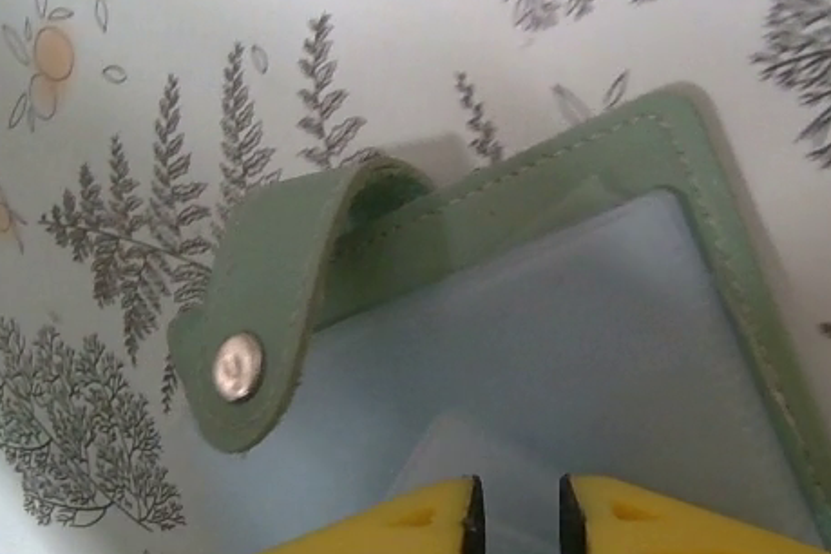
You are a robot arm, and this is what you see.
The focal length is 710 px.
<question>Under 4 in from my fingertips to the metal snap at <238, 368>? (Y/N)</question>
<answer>Y</answer>
